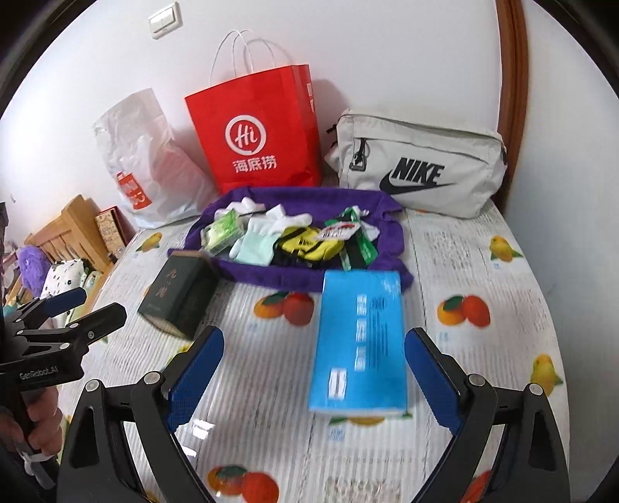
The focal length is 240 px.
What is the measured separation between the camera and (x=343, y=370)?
7.71 inches

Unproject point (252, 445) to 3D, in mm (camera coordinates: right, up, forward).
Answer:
(-67, -198, 196)

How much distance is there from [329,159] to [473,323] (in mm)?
396

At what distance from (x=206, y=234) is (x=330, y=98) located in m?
0.392

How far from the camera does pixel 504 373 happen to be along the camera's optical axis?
0.656 feet

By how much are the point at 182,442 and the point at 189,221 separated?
0.465 metres

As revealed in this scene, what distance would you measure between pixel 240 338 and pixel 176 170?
0.383m

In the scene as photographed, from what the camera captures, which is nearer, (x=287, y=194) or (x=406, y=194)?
(x=406, y=194)

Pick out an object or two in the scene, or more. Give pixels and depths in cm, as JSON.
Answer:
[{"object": "mint sock", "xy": [253, 243], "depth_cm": 37.3}, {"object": "dark green box", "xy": [178, 298], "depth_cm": 27.4}, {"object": "blue tissue pack", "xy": [359, 341], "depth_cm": 21.2}, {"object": "grey Nike pouch", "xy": [418, 163], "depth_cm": 36.2}, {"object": "purple cloth", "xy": [252, 272], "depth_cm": 33.2}, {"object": "red paper bag", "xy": [259, 131], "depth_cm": 38.5}]

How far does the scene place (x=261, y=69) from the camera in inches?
15.22

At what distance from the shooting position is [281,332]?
0.968 feet

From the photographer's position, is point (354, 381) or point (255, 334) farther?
point (255, 334)

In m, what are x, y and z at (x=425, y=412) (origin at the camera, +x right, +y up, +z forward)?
(0.120, -0.160, 0.199)

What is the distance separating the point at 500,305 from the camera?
0.264 metres

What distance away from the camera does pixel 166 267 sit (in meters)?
0.314

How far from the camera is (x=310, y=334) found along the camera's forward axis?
0.288 meters

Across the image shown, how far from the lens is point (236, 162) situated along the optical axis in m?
0.443

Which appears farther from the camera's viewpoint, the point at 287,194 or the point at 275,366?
the point at 287,194
